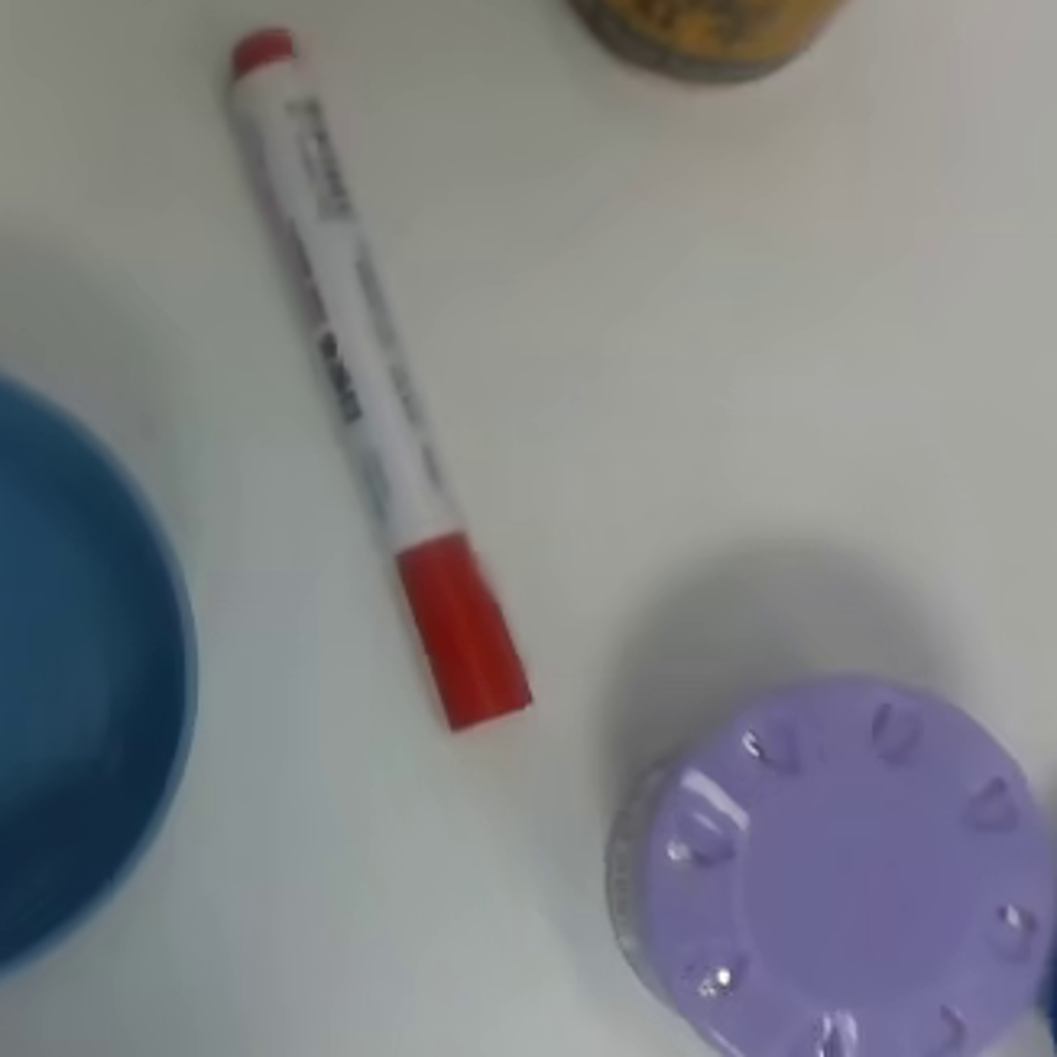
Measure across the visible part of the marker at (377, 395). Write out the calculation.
Physical span ≈ 14.0 cm
Edge pixels: (248, 36), (494, 719)
Span in pixels = √((494 - 248)² + (719 - 36)²) = 726 px
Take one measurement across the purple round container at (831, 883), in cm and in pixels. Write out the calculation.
Physical span ≈ 7.6 cm
Edge pixels: (678, 1007), (1020, 772)
Span in pixels = √((1020 - 678)² + (1007 - 772)²) = 415 px
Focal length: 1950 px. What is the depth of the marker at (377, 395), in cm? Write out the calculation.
Depth = focal length · physical span / span in pixels = 1950 · 14.0 / 726 = 37.6 cm
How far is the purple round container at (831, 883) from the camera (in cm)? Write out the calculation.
Depth = focal length · physical span / span in pixels = 1950 · 7.6 / 415 = 35.7 cm
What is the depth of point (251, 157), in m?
0.39
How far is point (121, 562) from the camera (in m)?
0.35
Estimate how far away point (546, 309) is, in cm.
39.8
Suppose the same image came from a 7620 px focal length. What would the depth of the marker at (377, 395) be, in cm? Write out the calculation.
Depth = focal length · physical span / span in pixels = 7620 · 14.0 / 726 = 146.9 cm
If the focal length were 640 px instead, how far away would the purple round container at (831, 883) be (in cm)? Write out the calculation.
Depth = focal length · physical span / span in pixels = 640 · 7.6 / 415 = 11.7 cm
